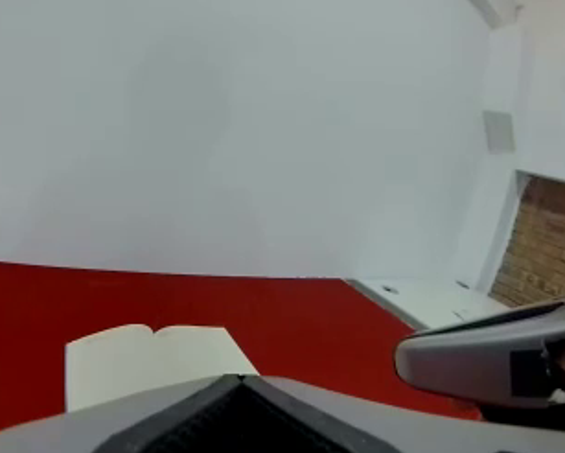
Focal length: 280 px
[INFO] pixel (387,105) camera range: 89.9 cm
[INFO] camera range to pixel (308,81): 73.4 cm
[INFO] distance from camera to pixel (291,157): 77.2 cm
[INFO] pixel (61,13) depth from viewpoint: 39.8 cm
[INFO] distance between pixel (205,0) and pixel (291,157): 45.6 cm
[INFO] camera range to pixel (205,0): 54.4 cm
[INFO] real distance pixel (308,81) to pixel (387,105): 32.6 cm
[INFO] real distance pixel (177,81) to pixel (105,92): 16.3 cm
